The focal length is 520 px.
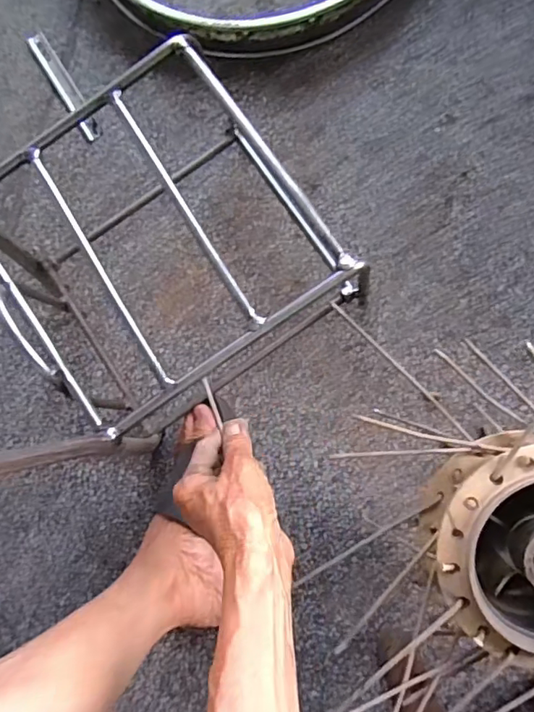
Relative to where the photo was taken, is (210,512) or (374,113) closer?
(210,512)

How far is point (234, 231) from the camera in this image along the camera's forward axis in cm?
62.3

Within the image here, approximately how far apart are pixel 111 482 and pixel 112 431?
9.24 inches

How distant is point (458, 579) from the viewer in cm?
36.3

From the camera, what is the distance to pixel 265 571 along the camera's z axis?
12.41 inches

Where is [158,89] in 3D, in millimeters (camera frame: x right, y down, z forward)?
(-136, -334, 656)

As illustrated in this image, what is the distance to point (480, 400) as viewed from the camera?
0.569 meters

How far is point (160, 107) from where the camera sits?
0.652 metres

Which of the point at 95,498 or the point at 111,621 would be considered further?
the point at 95,498

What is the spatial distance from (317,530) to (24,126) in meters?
0.620

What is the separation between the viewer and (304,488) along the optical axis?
58.2 centimetres

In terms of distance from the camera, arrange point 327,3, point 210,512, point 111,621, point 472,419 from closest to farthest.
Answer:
point 210,512 → point 111,621 → point 472,419 → point 327,3

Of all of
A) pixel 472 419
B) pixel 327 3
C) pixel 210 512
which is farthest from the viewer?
pixel 327 3

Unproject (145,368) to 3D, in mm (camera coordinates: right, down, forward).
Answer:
(-141, 15, 606)

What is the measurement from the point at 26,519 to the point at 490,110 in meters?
0.718

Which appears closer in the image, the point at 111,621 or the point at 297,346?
the point at 111,621

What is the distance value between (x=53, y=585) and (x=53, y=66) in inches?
25.23

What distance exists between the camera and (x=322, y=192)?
2.013 feet

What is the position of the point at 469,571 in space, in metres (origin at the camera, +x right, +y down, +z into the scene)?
(0.139, 0.148, 0.359)

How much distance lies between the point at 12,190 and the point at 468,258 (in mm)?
565

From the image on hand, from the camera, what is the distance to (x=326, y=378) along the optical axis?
591 millimetres

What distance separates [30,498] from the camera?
2.007 feet

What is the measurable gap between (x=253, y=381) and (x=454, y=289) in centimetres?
24.7
